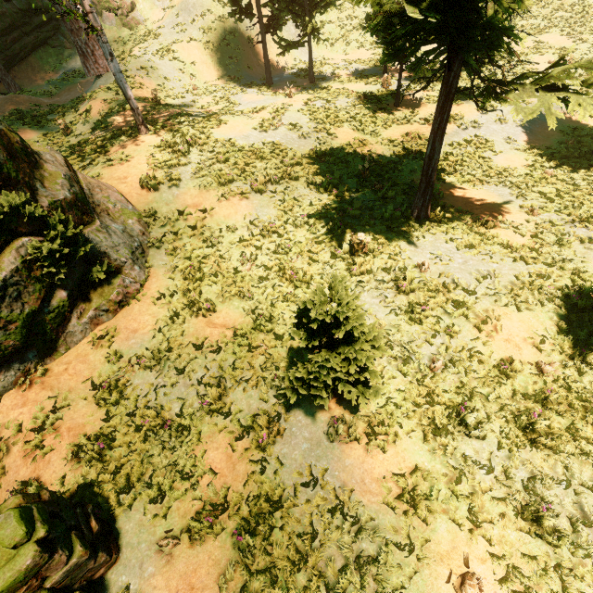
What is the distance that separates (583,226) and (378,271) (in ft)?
23.2

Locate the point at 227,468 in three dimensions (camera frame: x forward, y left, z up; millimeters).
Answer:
(6031, 1404, -3496)

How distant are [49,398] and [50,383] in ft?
1.61

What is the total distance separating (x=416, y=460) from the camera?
5707 mm

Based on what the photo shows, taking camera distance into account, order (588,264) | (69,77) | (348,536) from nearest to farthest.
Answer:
1. (348,536)
2. (588,264)
3. (69,77)

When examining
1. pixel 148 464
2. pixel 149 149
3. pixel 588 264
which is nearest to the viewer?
pixel 148 464

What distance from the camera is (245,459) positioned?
6.10 metres

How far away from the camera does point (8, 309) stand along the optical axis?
6566 mm

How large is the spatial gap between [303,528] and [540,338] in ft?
21.5

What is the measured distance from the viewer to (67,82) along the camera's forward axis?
24734mm

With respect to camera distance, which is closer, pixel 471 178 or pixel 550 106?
pixel 550 106

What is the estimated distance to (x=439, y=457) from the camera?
5707mm

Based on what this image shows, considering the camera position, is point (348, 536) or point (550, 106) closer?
point (348, 536)

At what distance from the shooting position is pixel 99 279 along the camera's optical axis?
8750 millimetres

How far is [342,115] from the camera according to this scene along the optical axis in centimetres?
1583

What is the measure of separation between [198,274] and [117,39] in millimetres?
32389

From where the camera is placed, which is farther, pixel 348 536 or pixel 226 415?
pixel 226 415

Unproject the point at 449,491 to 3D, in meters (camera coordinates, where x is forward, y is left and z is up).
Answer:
(5.34, -2.76, -3.51)

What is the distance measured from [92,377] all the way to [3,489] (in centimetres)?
257

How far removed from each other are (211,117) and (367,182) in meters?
8.46

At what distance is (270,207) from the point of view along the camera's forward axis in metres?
11.2

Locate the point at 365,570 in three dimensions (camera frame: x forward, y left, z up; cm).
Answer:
(479, -111, -442)

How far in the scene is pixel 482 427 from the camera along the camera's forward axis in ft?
19.5
